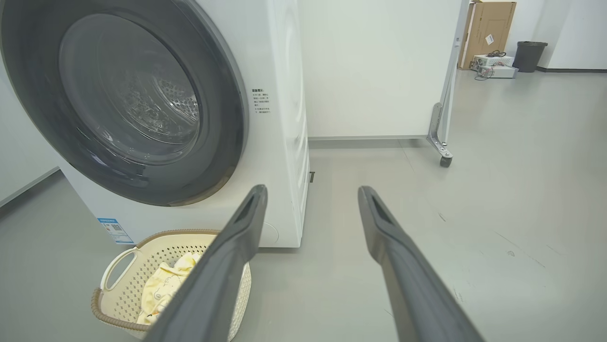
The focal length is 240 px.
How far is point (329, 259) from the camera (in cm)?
63.2
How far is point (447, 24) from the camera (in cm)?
84.4
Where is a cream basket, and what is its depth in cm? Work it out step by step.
Pixel: (116, 299)
Opposite edges: (109, 324), (176, 230)
Apparent size = sqrt((176 - 109)**2 + (324 - 230)**2) = 115 px
Actual size ~ 21.8 cm
Depth = focal length * actual size / apparent size = 240 * 21.8 / 115 = 45.5 cm
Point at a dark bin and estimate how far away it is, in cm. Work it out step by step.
Pixel: (529, 49)
Opposite edges: (516, 53), (539, 58)
Apparent size = sqrt((539 - 516)**2 + (58 - 53)**2) = 24 px
Actual size ~ 24.1 cm
Depth = focal length * actual size / apparent size = 240 * 24.1 / 24 = 241.0 cm
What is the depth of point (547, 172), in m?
0.891
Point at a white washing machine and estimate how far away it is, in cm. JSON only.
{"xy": [129, 58], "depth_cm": 42.3}
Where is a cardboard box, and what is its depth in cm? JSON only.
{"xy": [490, 14], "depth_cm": 237.8}
